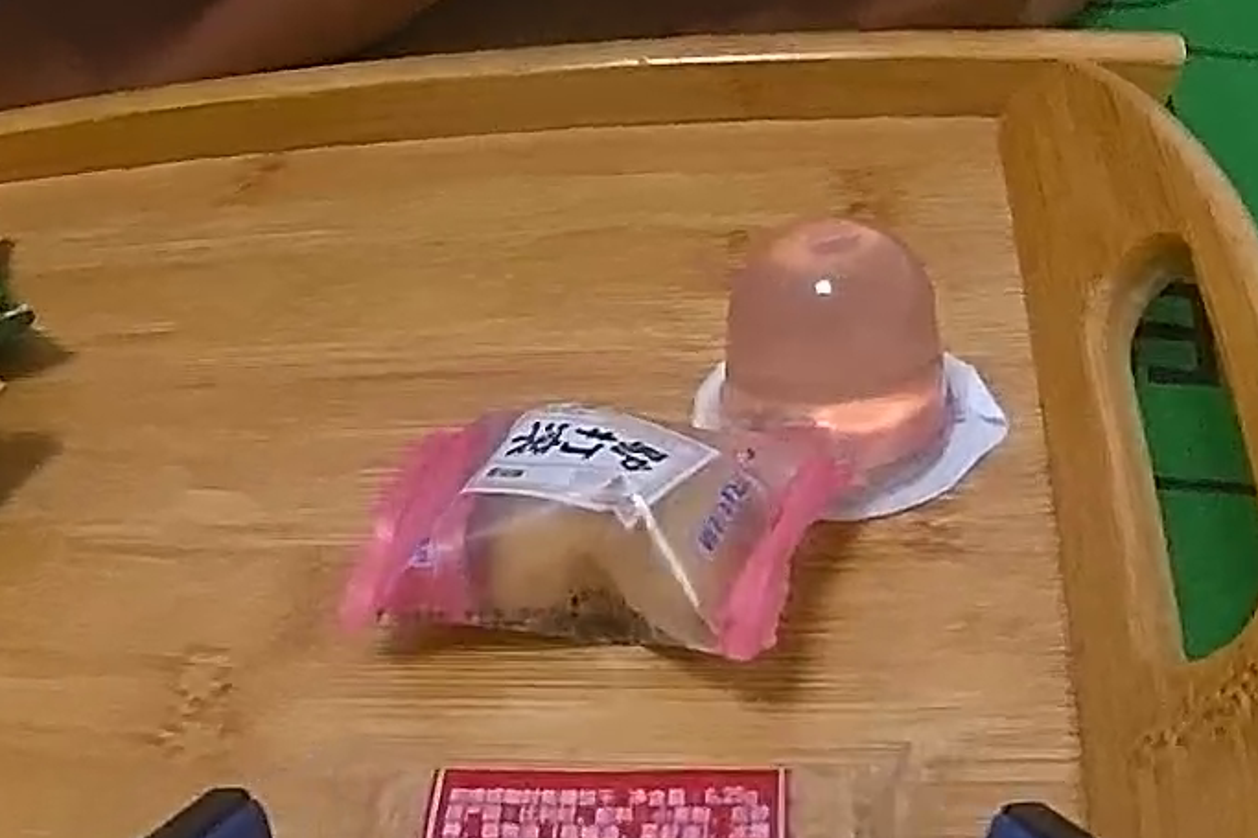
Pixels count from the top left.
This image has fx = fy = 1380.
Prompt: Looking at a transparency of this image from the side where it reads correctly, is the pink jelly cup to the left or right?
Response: Right

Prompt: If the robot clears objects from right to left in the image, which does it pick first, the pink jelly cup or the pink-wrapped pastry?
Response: The pink jelly cup

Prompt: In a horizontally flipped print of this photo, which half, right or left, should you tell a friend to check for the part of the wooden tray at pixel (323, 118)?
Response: Right

